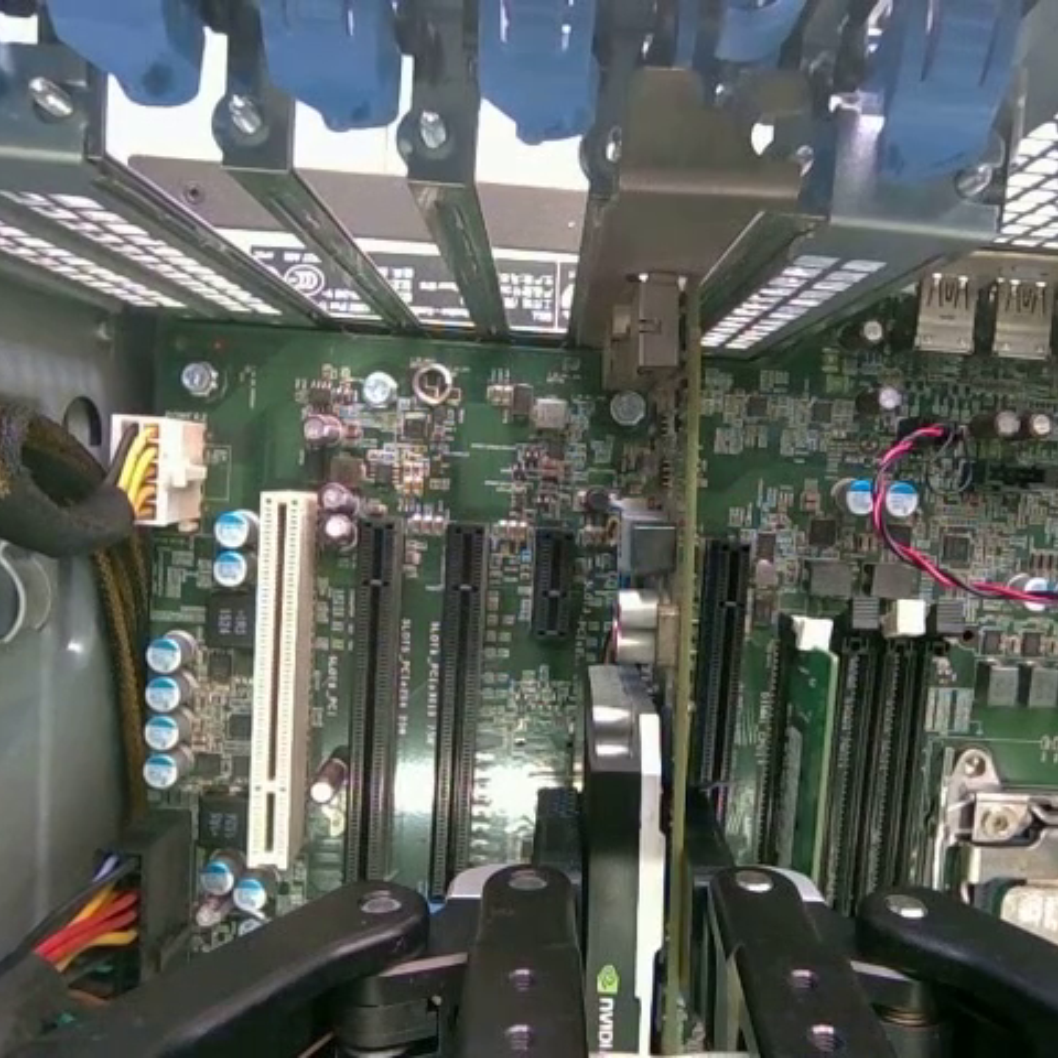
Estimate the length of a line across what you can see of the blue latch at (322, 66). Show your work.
True size ≈ 1.3 cm
Edges: (270, 66), (400, 66)
Size in the image = 400 − 270 = 130 px
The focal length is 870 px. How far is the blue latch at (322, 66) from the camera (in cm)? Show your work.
Depth = focal length × true size / size in the image = 870 × 1.3 / 130 = 8.7 cm
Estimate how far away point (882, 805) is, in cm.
21.7
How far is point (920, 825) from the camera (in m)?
0.22
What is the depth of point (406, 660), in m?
0.21
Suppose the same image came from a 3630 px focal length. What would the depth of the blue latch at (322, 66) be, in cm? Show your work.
Depth = focal length × true size / size in the image = 3630 × 1.3 / 130 = 36.3 cm
